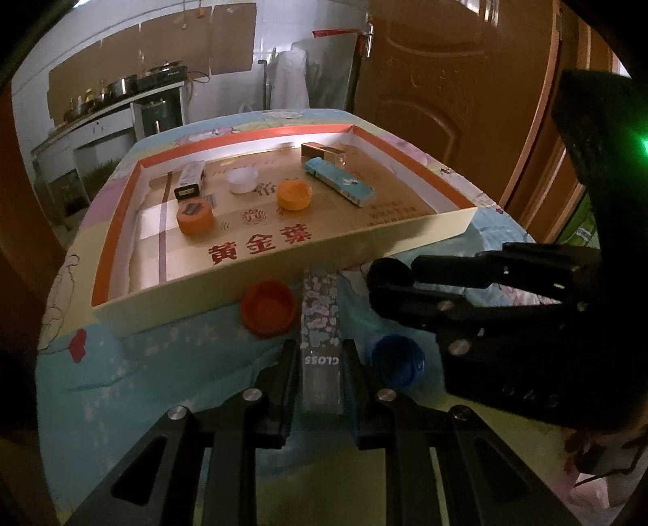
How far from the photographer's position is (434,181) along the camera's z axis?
0.226 meters

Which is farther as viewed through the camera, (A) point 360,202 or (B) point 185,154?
(B) point 185,154

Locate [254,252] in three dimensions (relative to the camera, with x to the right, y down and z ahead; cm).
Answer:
(-4.7, -2.1, 17.0)

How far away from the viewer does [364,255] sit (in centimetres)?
16.5

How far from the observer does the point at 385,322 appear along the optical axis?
143 millimetres

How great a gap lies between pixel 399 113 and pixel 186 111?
1.385 metres

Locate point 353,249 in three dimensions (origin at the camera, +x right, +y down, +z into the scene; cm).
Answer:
(2.1, -2.1, 15.5)

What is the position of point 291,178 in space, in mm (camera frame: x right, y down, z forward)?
(-30, -107, 237)

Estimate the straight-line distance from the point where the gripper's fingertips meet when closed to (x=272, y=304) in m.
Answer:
0.036

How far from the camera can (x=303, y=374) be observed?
0.343 feet

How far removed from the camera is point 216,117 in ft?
4.992

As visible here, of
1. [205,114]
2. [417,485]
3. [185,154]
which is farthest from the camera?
[205,114]

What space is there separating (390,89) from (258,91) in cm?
136.4

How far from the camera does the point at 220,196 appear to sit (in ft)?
0.687

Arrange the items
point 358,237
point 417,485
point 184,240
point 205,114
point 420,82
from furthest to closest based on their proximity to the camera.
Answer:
1. point 205,114
2. point 420,82
3. point 184,240
4. point 358,237
5. point 417,485

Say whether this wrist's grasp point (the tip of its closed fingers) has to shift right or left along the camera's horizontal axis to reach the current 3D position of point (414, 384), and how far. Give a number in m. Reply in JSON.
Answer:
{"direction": "right", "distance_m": 0.050}

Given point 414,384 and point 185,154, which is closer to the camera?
point 414,384

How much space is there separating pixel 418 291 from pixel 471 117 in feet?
2.211

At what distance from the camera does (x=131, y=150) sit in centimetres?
35.3

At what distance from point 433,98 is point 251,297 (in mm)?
817

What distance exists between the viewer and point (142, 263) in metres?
0.154

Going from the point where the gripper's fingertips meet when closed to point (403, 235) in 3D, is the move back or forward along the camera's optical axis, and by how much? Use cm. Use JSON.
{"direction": "forward", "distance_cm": 3.8}

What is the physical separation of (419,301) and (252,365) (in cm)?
8.9

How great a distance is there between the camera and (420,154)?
14.30 inches

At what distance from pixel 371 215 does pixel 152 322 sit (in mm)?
188

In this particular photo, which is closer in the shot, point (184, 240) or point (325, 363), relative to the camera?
point (325, 363)

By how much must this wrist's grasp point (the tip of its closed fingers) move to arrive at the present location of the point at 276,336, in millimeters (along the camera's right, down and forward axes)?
(-24, -6, 0)
